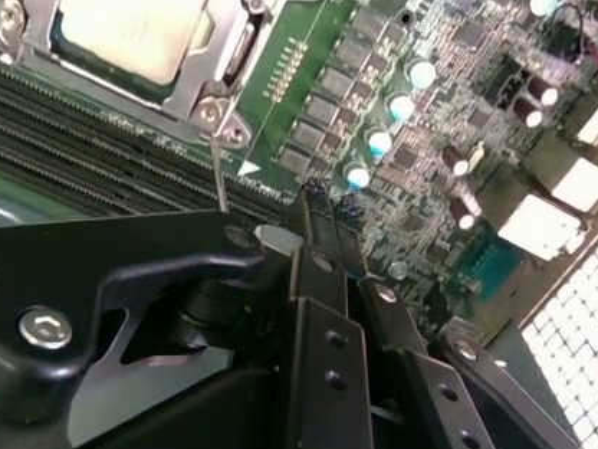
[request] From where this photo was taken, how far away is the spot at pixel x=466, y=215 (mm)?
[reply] 210 millimeters.
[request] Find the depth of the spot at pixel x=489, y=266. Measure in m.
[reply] 0.22 meters.
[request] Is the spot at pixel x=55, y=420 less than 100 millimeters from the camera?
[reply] Yes.
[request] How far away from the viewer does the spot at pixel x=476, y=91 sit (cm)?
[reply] 20 centimeters.
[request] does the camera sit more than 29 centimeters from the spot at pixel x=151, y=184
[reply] No.
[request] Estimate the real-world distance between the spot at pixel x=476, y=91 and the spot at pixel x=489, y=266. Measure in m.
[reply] 0.07 meters.
